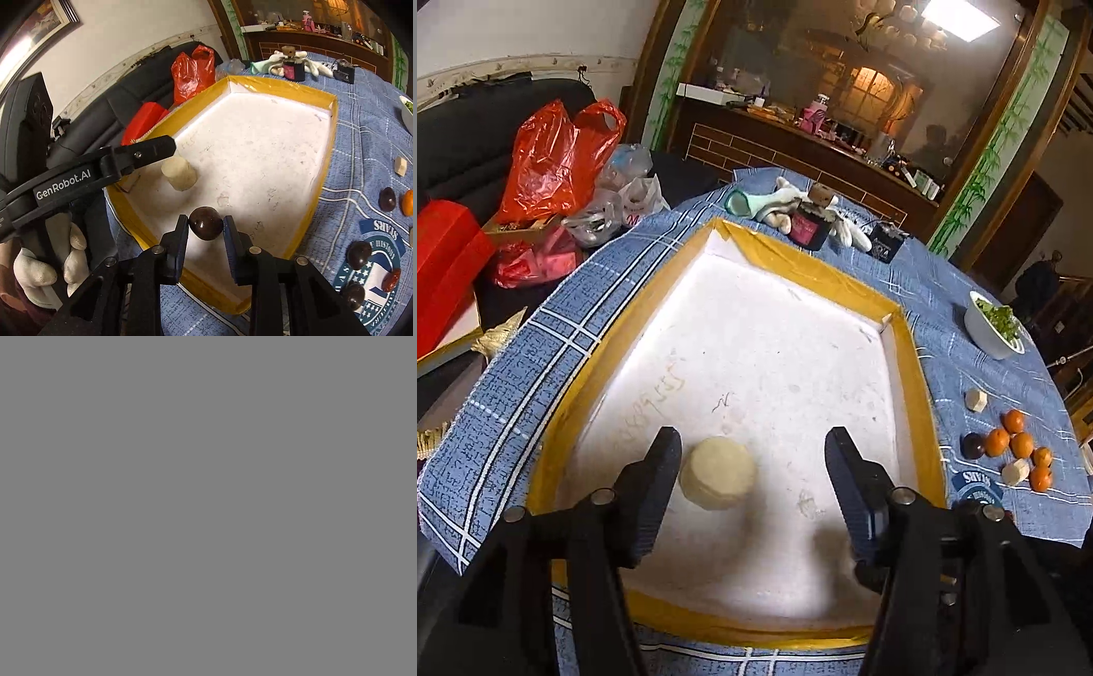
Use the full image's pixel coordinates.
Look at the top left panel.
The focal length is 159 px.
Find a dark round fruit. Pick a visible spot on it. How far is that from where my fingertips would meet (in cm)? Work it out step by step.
Where the fingertips would meet: at (205, 222), depth: about 12.9 cm
Dark round fruit: at (207, 229), depth: about 11.1 cm
Ahead = object depth - fingertip depth = 11.1 - 12.9 = -1.8 cm
Right of the fingertips: about 0.1 cm
Down from the fingertips: about 0.0 cm
Distance = sqrt(ahead^2 + right^2 + down^2) = sqrt((-1.8)^2 + 0.1^2 + 0.0^2) = 1.8 cm
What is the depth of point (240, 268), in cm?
6.8
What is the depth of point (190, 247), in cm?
15.1
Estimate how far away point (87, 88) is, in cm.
78.9
